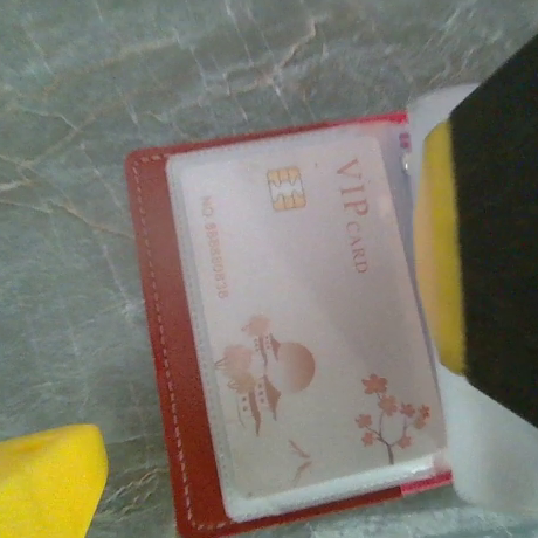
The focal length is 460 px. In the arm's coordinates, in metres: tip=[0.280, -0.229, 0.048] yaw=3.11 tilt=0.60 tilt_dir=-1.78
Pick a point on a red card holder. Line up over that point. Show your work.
Red card holder: pixel (202, 518)
Where the gripper would land: (319, 415)
Error right in the image ≈ -0.030 m
Error up in the image ≈ -0.026 m
Image right, in the arm's axes = (cos(yaw), sin(yaw)) = (cos(3.11), sin(3.11)) = (-1.000, 0.032)
Image up, in the arm's axes = (-sin(yaw), cos(yaw)) = (-0.032, -1.000)
Move = error right × image right + error up × image up = -0.030 × (-1.000, 0.032) + (-0.026) × (-0.032, -1.000) = (0.031, 0.025) m
Goal = tip + move = (0.280, -0.229) + (0.031, 0.025) = (0.311, -0.204) m
Distance to move = √(0.031² + 0.025²) = 0.040 m
Lined up already (within 0.02 m)? 0.040 ≥ 0.02, so no
